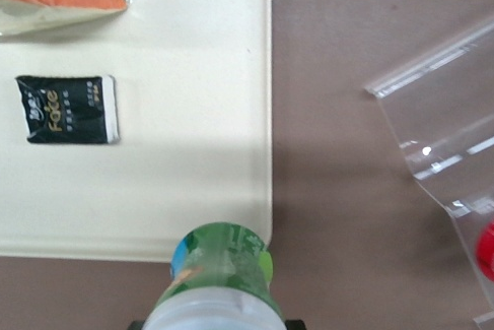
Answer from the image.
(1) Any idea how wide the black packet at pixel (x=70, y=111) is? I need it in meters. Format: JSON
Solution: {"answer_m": 0.071}
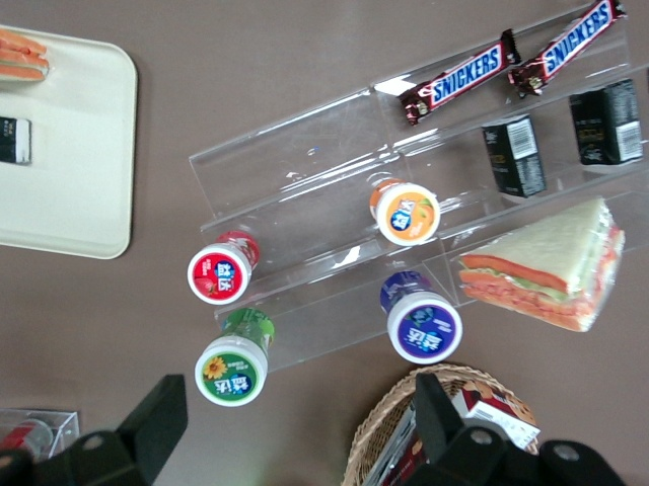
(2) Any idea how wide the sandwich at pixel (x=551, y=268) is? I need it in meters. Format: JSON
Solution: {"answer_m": 0.117}
